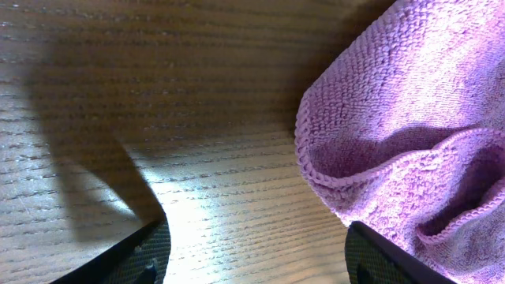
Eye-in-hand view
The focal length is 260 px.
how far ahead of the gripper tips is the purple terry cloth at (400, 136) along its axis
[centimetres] 2.4 cm.
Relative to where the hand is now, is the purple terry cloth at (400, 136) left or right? Right.
